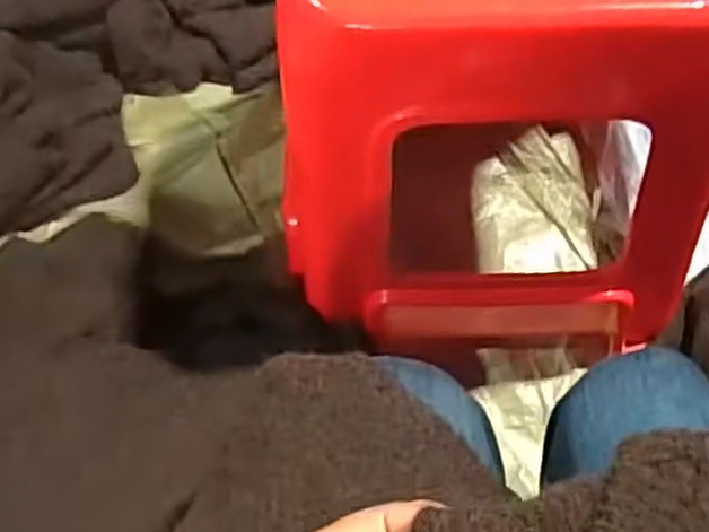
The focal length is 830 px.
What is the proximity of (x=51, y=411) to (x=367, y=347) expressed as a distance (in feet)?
0.921

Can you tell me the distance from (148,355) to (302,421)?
1.344ft

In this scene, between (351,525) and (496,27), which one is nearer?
(351,525)

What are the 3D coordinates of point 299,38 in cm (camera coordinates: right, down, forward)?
(-3.3, -14.2, 51.9)

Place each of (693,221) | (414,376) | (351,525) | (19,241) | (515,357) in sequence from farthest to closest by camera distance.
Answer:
1. (19,241)
2. (515,357)
3. (693,221)
4. (414,376)
5. (351,525)

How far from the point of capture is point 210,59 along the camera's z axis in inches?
41.36

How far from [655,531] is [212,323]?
23.24 inches

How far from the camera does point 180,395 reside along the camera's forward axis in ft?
2.548

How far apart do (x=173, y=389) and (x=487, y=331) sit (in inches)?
12.56

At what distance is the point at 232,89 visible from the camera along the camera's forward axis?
1.054 metres

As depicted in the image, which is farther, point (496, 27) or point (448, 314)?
point (448, 314)

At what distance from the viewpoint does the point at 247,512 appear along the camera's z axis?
1.489ft

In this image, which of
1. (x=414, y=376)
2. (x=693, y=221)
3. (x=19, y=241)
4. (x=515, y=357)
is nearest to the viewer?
(x=414, y=376)

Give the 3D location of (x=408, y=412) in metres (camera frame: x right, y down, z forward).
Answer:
(0.029, 0.076, 0.439)

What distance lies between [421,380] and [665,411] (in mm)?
136

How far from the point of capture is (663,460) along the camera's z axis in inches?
13.58

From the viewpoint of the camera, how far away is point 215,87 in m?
1.056

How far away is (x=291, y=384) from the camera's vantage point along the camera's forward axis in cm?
46.7

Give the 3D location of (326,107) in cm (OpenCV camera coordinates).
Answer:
(-1.8, -10.5, 55.2)

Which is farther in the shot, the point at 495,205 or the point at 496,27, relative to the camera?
the point at 495,205

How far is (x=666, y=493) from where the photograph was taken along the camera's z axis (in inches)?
13.12

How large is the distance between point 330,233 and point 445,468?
0.985 ft

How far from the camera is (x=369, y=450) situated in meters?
0.426
